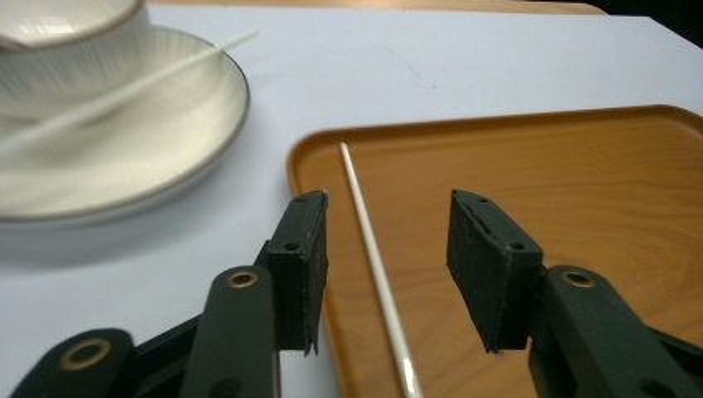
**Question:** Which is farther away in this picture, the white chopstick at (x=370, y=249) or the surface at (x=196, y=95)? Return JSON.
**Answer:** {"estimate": "surface at (x=196, y=95)"}

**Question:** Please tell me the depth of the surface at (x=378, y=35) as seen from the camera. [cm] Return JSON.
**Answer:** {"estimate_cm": 37.0}

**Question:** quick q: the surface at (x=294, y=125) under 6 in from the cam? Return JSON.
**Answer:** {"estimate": false}

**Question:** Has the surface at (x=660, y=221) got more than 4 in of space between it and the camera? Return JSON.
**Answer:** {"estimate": true}

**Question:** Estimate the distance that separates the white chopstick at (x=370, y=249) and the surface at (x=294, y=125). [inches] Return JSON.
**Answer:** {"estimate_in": 4.5}

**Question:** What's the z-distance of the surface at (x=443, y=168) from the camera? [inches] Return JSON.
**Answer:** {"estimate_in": 9.7}

